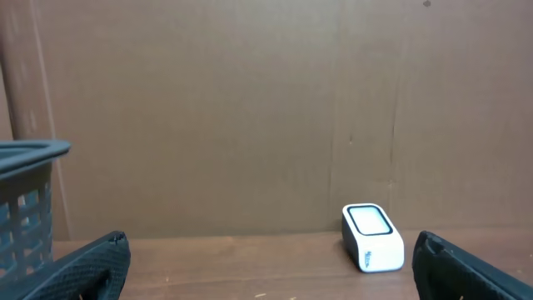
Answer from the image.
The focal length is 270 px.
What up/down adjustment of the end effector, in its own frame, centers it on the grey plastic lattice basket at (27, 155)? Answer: 30 mm down
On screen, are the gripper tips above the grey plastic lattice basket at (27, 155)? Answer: no
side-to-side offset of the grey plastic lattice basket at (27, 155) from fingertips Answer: 202 mm left
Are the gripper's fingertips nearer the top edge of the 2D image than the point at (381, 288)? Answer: yes
